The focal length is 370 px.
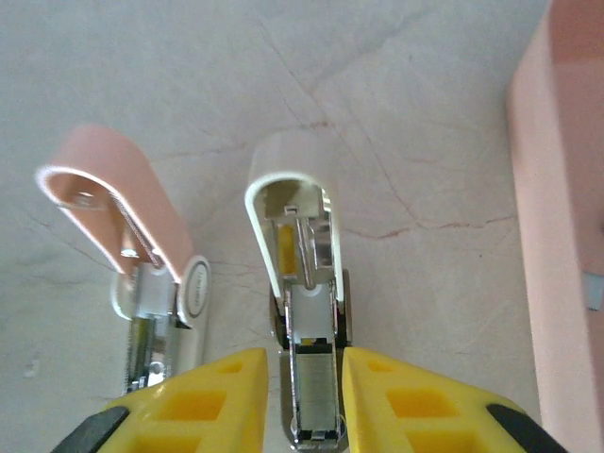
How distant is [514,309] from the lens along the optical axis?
0.137 metres

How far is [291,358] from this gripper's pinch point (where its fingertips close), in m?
0.035

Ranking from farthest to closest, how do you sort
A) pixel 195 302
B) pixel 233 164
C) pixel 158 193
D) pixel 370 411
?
pixel 233 164 > pixel 195 302 > pixel 158 193 > pixel 370 411

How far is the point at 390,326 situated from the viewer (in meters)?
0.141

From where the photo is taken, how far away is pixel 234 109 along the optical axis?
0.162 metres

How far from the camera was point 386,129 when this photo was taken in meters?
0.153

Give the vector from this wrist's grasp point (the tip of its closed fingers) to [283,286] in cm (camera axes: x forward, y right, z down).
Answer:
(2.9, -0.6, -1.6)

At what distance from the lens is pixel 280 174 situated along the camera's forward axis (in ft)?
0.266

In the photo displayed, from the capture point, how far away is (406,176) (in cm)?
14.9

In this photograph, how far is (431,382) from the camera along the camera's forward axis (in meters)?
0.070

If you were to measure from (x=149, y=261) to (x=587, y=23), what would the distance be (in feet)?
0.576

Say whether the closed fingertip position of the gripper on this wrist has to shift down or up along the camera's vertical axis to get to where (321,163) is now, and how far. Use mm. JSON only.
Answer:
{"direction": "up", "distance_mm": 50}

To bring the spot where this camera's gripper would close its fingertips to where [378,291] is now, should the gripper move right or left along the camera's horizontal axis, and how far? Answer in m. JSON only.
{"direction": "right", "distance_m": 0.030}

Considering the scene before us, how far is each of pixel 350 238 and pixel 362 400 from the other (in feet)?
0.286

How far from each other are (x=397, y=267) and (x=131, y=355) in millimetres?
103

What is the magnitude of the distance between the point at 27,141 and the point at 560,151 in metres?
0.212

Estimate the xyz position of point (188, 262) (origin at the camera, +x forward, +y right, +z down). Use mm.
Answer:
(131, -39, 12)

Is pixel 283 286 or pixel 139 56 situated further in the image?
pixel 139 56

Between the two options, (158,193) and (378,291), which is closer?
(158,193)

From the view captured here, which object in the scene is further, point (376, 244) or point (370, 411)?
point (376, 244)

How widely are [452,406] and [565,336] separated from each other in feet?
0.223

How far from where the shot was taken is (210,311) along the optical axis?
0.150 meters

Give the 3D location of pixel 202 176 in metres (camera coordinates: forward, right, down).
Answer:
(0.159, -0.041, -0.022)

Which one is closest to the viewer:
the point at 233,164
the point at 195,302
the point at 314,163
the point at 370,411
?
the point at 370,411

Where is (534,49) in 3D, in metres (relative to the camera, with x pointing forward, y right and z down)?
(0.116, 0.075, -0.056)

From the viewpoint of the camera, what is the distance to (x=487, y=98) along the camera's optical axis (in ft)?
0.494

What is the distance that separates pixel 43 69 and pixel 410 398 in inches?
8.27
